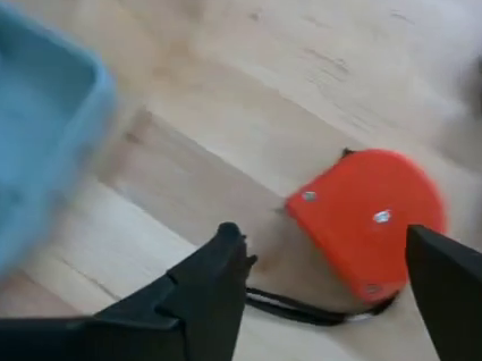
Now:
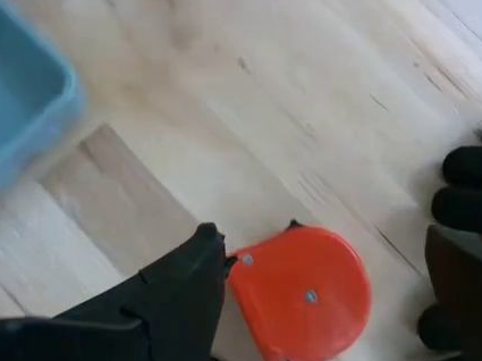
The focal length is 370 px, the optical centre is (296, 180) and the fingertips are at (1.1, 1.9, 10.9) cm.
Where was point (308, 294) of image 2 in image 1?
[379, 215]
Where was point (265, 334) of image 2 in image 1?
[345, 264]
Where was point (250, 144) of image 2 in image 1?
[282, 90]
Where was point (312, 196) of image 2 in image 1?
[356, 125]
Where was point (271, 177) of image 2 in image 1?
[311, 116]
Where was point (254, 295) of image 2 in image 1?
[324, 227]
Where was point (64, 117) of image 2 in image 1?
[101, 107]
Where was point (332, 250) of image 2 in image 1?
[392, 167]
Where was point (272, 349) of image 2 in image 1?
[356, 277]
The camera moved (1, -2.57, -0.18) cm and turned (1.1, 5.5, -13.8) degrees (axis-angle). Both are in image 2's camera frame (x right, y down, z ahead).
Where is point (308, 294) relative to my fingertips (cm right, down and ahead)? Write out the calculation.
Same point in image 1: (379, 215)
Lens distortion: small
Without the rotation = (379, 215) rotated by (-1.1, -5.5, 13.8) degrees = (331, 236)
Disparity in y = 236 − 294 = -58 px
Pixels from centre = 236 − 180 = 56 px
Depth = (focal length × move down − pixels from centre × move ahead) / disparity = (370 × (-2.57) − 56 × (-0.18)) / (-58) = (-950.9 − (-10.08)) / (-58) = -940.82 / (-58) = 16.2 cm
Right of the camera = (x − centre x) × depth / focal length = (308 − 296) × 16.2 / 370 = 0.5 cm
Down from the camera = (y − centre y) × depth / focal length = (294 − 180) × 16.2 / 370 = 5.0 cm
Offset = (right, down, depth) − fingertips = (0.5, 5.0, 16.2) − (1.1, 1.9, 10.9) = (-0.6, 3.1, 5.3) cm
Between the fingers? no
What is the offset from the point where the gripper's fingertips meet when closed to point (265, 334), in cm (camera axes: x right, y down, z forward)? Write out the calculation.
Same point in image 1: (345, 264)
Lens distortion: small
Without the rotation = (345, 264) rotated by (-1.1, -5.5, 13.8) degrees = (287, 276)
Disparity in y = 276 − 334 = -58 px
Pixels from centre = 276 − 180 = 96 px
Depth = (focal length × move down − pixels from centre × move ahead) / disparity = (370 × (-2.57) − 96 × (-0.18)) / (-58) = (-950.9 − (-17.28)) / (-58) = -933.62 / (-58) = 16.1 cm
Right of the camera = (x − centre x) × depth / focal length = (265 − 296) × 16.1 / 370 = -1.3 cm
Down from the camera = (y − centre y) × depth / focal length = (334 − 180) × 16.1 / 370 = 6.7 cm
Offset = (right, down, depth) − fingertips = (-1.3, 6.7, 16.1) − (1.1, 1.9, 10.9) = (-2.4, 4.8, 5.2) cm
Between the fingers? no
